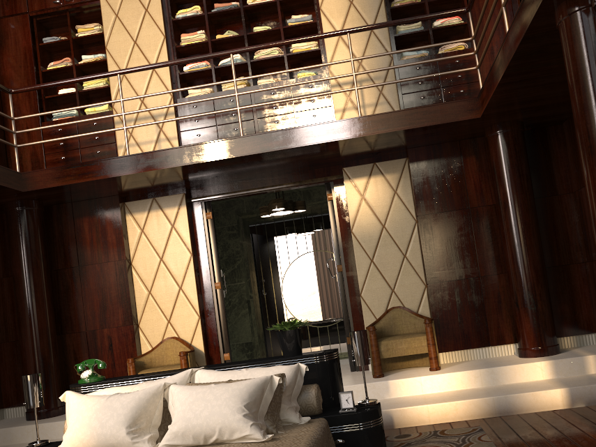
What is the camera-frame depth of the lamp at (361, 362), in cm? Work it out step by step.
Opposite edges: (359, 330), (368, 406)
True size parallel to the image plane ≈ 40.1 cm
Size in the image = √((368 - 359)² + (406 - 330)²) = 77 px
Focal length ≈ 620 px
Distance from the camera = focal length × true size / size in the image = 620 × 40.1 / 77 = 322.9 cm
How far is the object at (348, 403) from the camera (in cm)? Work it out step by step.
Opposite edges: (347, 391), (347, 412)
True size parallel to the image plane ≈ 10.8 cm
Size in the image = 412 - 391 = 21 px
Distance from the camera = focal length × true size / size in the image = 620 × 10.8 / 21 = 318.9 cm
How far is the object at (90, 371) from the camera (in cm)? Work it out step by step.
Opposite edges: (74, 367), (106, 367)
True size parallel to the image plane ≈ 18.8 cm
Size in the image = 106 - 74 = 32 px
Distance from the camera = focal length × true size / size in the image = 620 × 18.8 / 32 = 364.2 cm
